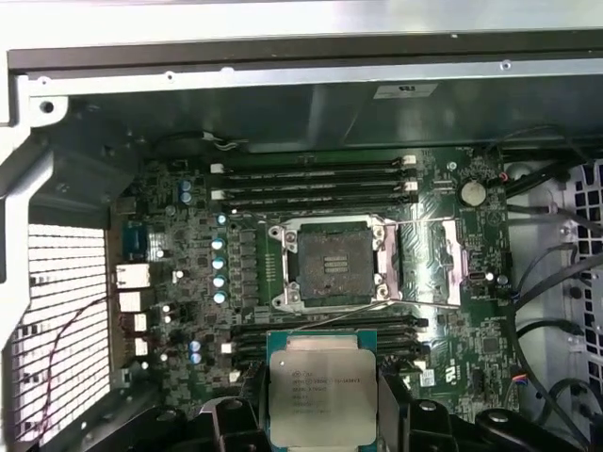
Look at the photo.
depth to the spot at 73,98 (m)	0.151
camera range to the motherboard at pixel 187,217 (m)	0.297
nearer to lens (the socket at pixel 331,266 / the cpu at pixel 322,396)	cpu
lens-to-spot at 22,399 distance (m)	0.158
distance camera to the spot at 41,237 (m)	0.185
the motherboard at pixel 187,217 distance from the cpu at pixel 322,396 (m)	0.194
